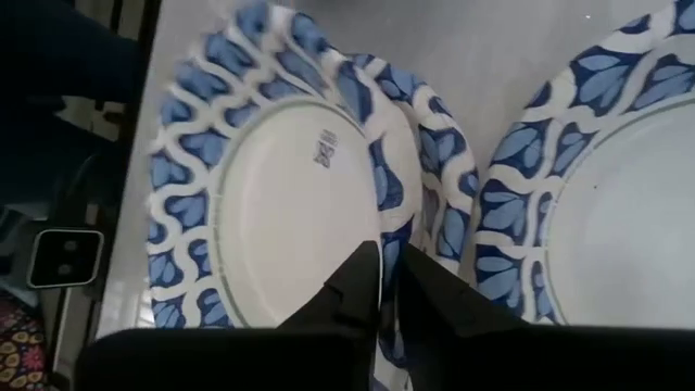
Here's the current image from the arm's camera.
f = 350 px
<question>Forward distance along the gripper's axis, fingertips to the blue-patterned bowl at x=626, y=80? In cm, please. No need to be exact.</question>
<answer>It's 5 centimeters.</answer>
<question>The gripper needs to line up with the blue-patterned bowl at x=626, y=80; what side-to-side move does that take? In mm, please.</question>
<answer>97 millimeters to the right.</answer>
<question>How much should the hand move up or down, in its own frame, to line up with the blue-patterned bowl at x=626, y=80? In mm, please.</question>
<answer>You'd move 51 millimeters up.</answer>
